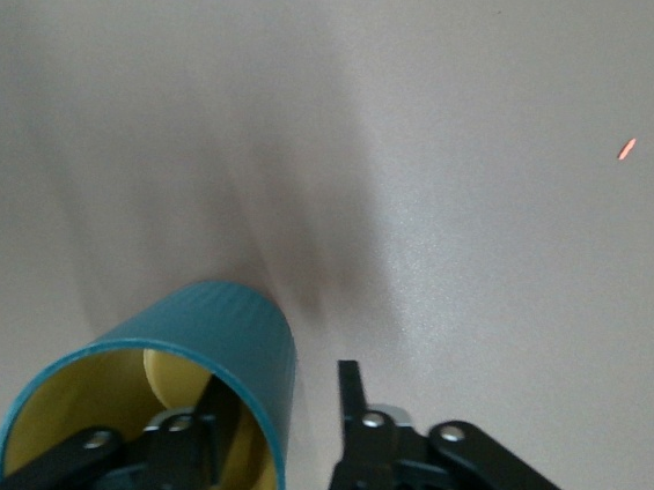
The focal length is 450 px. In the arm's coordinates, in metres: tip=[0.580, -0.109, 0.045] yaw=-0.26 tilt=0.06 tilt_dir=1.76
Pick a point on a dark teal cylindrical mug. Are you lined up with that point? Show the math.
Dark teal cylindrical mug: at (149, 365)
Where the gripper would land: (287, 385)
Error right in the picture ≈ -0.068 m
Error up in the picture ≈ -0.010 m (as if seen from straight overhead; perspective puts the point's pixel above the landing spot)
Picture right, in the arm's axes = (cos(yaw), sin(yaw)) = (cos(-0.26), sin(-0.26)) = (0.966, -0.257)
Picture up, in the arm's axes = (-sin(yaw), cos(yaw)) = (0.257, 0.966)
Move = error right × picture right + error up × picture up = -0.068 × (0.966, -0.257) + (-0.010) × (0.257, 0.966) = (-0.068, 0.008) m
Target = tip + move = (0.580, -0.109) + (-0.068, 0.008) = (0.512, -0.101) m
Distance to move = √((-0.068)² + 0.008²) = 0.068 m
Lined up (within 0.02 m)? 0.068 ≥ 0.02, so no
